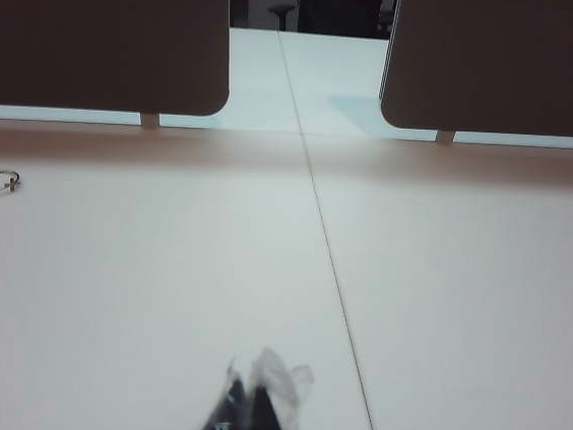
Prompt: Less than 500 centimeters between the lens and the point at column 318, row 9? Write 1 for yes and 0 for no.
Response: 1

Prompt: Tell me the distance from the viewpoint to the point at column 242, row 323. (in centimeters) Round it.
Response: Maybe 32 centimeters.

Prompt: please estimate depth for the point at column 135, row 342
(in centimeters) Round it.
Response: About 30 centimeters from the camera.

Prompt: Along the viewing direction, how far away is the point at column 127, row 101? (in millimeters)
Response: Somewhere near 573 millimeters.

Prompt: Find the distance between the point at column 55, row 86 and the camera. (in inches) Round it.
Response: I'd say 22 inches.

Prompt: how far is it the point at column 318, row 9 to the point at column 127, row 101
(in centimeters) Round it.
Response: Best guess: 244 centimeters.

